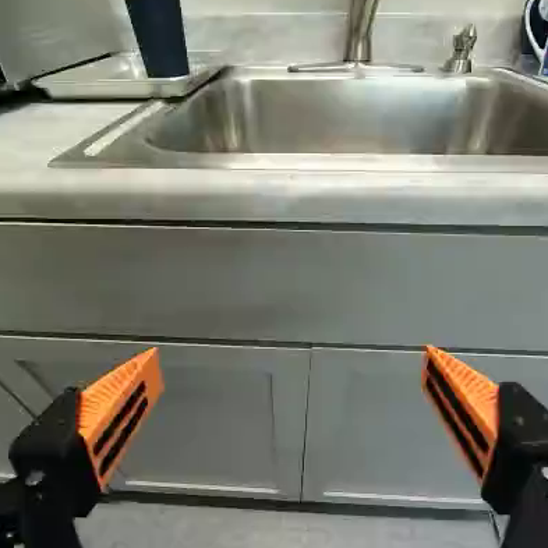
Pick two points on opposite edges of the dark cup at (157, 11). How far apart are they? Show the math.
Actual size ≈ 7.6 cm
Opposite edges: (128, 15), (181, 8)
Apparent size = √((181 − 128)² + (15 − 8)²) = 53 px
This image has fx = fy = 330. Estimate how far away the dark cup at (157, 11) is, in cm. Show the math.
Depth = focal length × actual size ÷ apparent size = 330 × 7.6 ÷ 53 = 47.3 cm
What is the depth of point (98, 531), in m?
0.797
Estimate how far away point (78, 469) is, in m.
0.115
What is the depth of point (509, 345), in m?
0.372
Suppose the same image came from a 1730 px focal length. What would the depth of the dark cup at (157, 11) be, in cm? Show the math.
Depth = focal length × actual size ÷ apparent size = 1730 × 7.6 ÷ 53 = 248.1 cm
